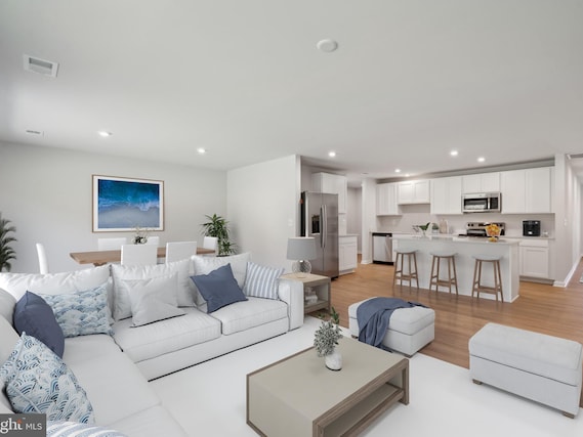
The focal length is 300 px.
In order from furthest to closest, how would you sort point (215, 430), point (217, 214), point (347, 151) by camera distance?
point (217, 214) → point (347, 151) → point (215, 430)

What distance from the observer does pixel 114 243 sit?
5.19 m

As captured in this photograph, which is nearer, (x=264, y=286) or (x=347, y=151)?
(x=264, y=286)

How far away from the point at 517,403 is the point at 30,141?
6941mm

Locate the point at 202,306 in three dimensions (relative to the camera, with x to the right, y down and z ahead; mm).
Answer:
(-927, 923, 3180)

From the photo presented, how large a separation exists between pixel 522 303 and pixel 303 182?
454cm

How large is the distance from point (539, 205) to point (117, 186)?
8444 millimetres

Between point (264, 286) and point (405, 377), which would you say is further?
point (264, 286)

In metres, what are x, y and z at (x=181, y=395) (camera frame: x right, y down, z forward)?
(-0.81, 1.32, 2.26)

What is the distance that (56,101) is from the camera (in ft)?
10.7

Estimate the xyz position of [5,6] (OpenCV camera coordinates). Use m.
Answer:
(-1.66, -1.24, 1.82)

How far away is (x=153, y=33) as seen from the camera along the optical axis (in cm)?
203

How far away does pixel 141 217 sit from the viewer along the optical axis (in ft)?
20.6

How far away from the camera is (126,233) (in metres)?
6.12

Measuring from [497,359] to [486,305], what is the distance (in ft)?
8.36

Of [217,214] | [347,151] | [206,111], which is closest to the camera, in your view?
[206,111]

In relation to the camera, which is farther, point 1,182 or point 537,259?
point 537,259

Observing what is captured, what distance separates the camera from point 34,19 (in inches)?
76.3

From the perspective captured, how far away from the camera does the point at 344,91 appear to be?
2893 mm

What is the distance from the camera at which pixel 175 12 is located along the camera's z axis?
184 cm

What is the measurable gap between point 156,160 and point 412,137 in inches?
197

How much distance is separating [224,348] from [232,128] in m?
2.75

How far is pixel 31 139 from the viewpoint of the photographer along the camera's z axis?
482 cm
